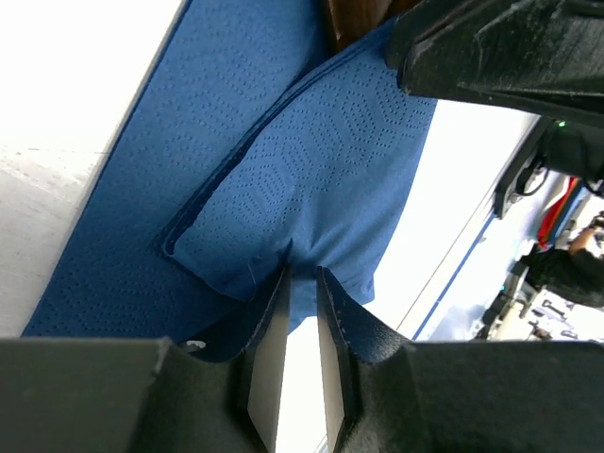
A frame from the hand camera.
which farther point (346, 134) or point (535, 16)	Point (346, 134)
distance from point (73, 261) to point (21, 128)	1.4 inches
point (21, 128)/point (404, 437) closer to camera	Point (404, 437)
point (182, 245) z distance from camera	4.3 inches
